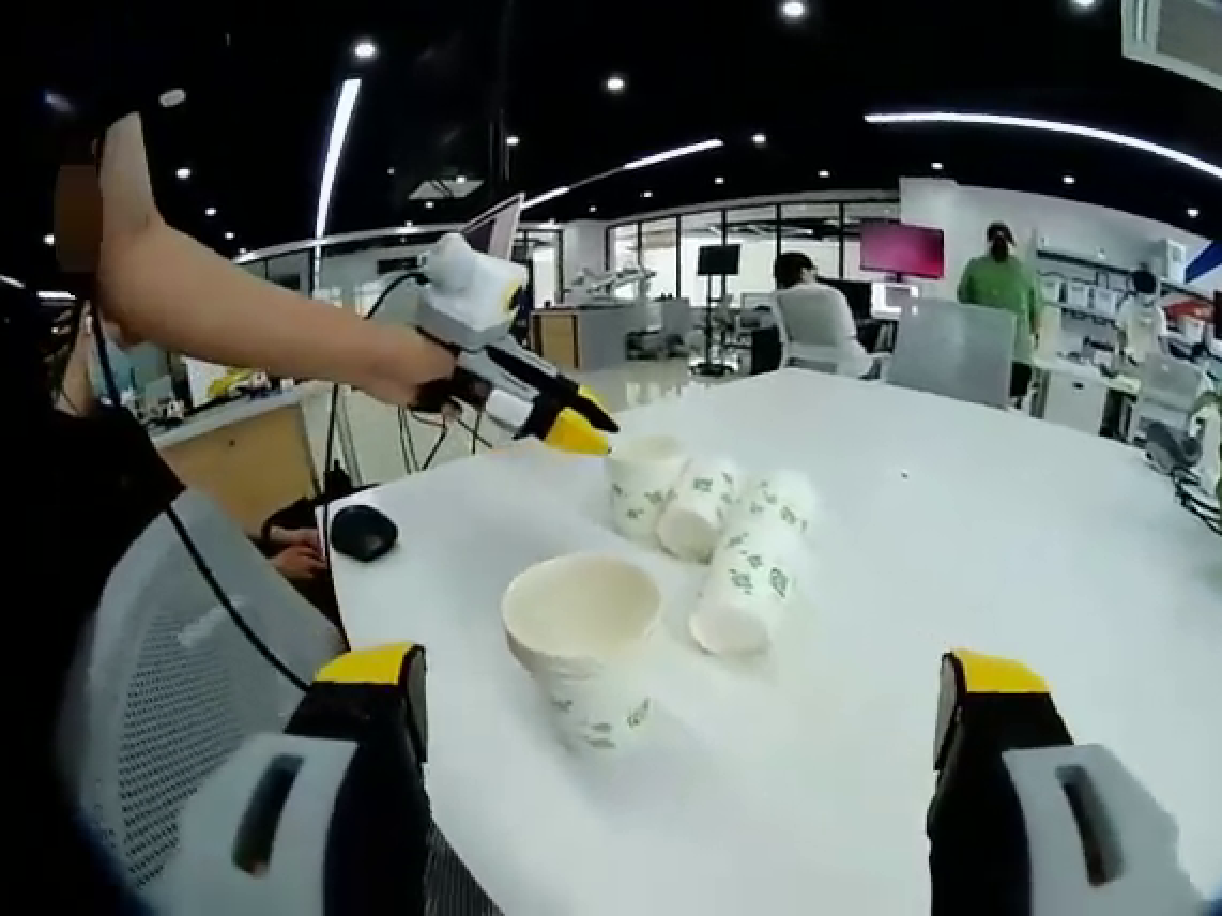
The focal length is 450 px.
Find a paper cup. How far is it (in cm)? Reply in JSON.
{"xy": [707, 489], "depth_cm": 38.4}
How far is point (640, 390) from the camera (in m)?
4.062
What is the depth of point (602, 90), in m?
2.922
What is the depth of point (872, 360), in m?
2.135
